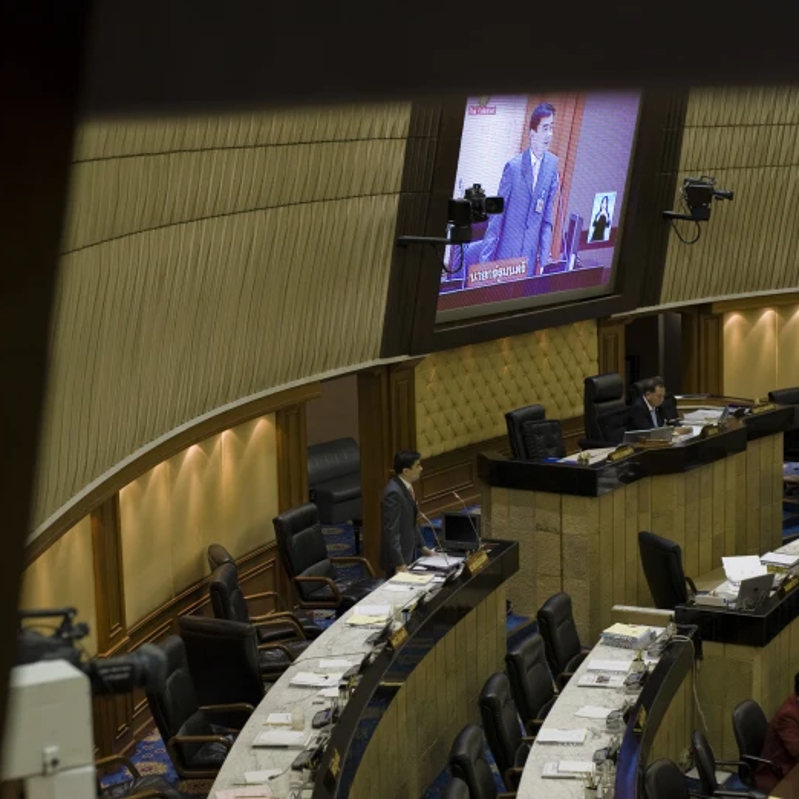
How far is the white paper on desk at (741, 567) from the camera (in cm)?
807.0
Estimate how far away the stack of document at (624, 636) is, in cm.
734.0
